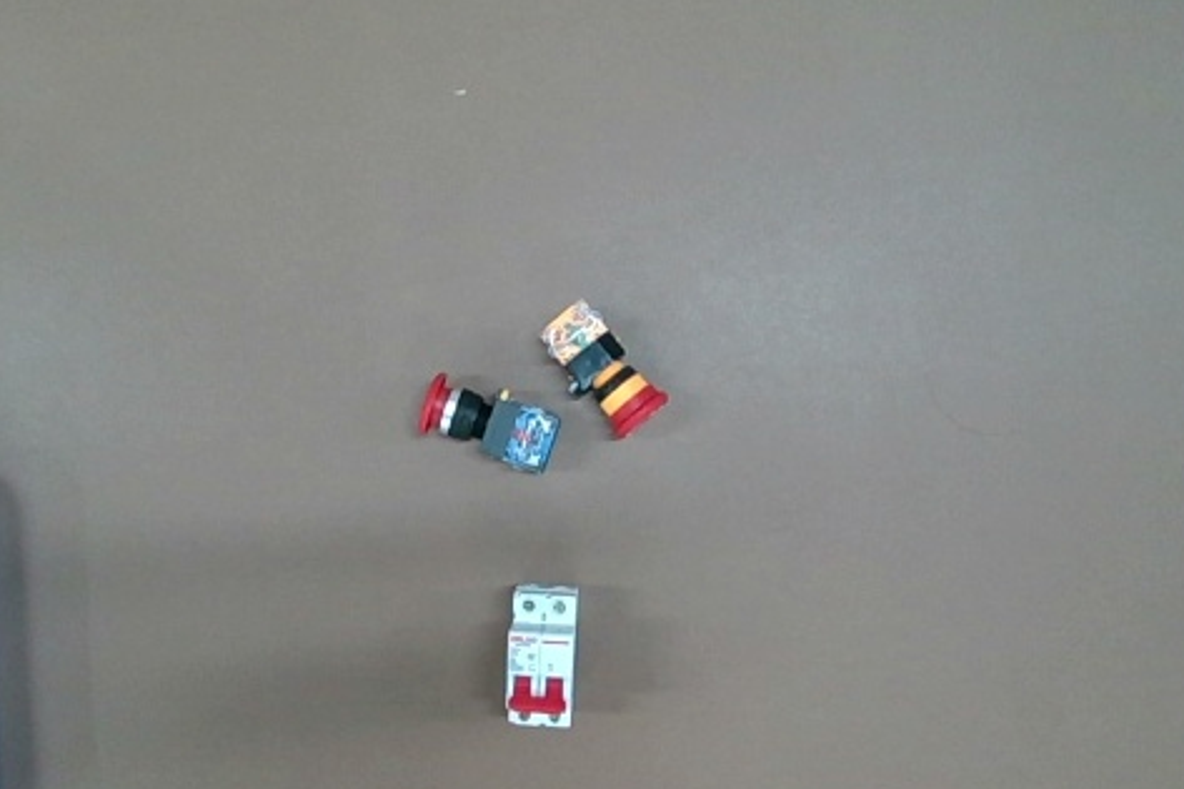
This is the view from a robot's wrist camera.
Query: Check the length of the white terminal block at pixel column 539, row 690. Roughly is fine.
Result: about 0.08 metres
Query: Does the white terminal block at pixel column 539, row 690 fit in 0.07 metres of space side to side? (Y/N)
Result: Y
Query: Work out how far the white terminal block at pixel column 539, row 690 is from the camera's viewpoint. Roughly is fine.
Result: about 0.53 metres
